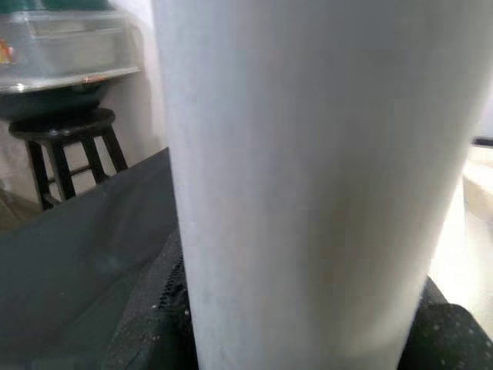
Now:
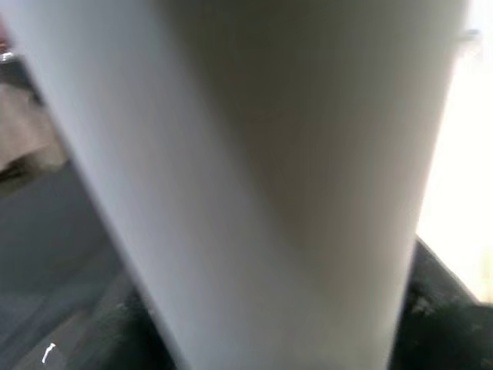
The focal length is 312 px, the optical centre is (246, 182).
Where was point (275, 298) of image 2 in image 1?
out of view
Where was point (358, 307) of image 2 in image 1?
out of view
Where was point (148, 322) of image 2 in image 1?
on the gripper
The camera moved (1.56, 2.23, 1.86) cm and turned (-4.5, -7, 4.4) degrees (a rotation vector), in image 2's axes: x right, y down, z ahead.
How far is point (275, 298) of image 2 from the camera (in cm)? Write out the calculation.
Same point in image 1: out of view, so can't triangulate
Depth by eye ≈ 5.4 cm
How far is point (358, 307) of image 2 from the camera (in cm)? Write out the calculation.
Same point in image 1: out of view, so can't triangulate
Depth by eye ≈ 5.7 cm
